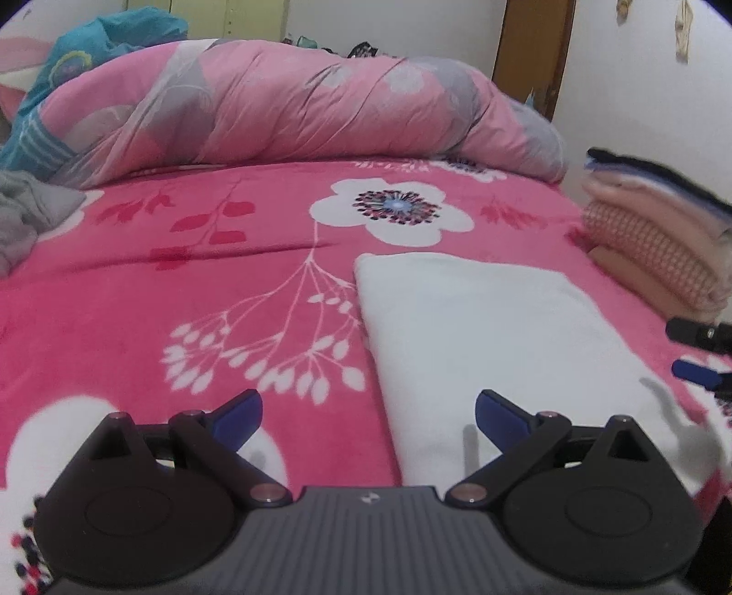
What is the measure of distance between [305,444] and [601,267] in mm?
549

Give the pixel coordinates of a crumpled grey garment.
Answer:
(23, 220)

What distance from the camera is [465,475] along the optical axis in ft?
0.469

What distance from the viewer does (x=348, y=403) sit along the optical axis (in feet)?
0.686

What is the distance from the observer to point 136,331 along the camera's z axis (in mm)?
229

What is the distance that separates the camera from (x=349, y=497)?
6.0cm

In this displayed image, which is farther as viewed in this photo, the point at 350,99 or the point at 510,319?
the point at 350,99

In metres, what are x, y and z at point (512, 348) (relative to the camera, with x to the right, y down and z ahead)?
(0.099, 0.025, 0.220)

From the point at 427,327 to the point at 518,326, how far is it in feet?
0.243

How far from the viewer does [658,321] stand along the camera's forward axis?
14.20 inches

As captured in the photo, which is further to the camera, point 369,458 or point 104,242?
point 104,242

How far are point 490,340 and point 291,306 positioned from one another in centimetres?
16.2

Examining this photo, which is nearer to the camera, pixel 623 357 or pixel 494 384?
pixel 494 384

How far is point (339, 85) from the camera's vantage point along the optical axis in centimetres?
56.4

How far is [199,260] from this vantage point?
12.85 inches

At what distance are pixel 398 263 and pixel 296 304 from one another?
0.321 feet

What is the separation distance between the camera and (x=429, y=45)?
1.992 metres

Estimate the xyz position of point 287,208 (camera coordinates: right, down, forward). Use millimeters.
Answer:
(-112, -143, 448)
